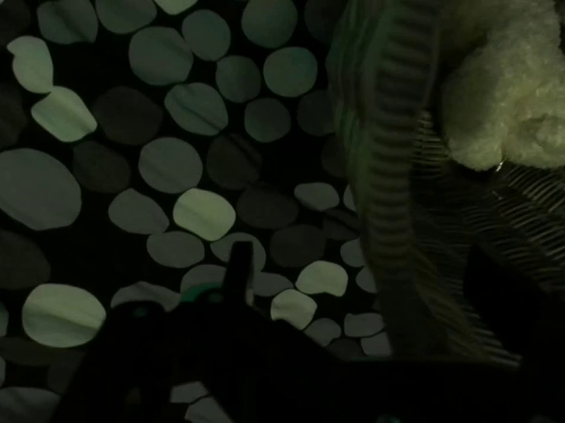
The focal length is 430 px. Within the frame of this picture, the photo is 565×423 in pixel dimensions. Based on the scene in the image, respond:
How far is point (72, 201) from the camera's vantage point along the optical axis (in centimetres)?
39.8

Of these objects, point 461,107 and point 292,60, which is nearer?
point 461,107

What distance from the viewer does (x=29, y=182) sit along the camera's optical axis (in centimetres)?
38.9

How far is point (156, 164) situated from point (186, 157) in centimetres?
2.9

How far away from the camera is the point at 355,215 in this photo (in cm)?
41.1

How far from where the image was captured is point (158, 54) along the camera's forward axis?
34.1cm

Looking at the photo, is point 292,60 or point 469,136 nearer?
point 469,136

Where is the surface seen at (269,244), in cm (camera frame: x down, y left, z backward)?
(3.3, 1.3, -42.4)

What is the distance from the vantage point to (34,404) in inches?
20.00

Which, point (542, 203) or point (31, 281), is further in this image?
point (31, 281)

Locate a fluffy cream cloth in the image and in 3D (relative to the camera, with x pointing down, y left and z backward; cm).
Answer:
(534, 111), at (-6.3, -15.8, -27.2)

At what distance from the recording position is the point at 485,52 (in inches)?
10.65

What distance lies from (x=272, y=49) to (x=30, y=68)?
7.67 inches

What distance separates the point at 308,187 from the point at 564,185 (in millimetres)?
195

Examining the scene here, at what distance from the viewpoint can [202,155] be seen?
0.378 m

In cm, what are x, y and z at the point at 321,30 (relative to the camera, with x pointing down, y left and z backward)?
(-13.9, -3.0, -33.1)

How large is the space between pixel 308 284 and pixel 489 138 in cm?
23.4

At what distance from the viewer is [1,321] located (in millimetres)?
451
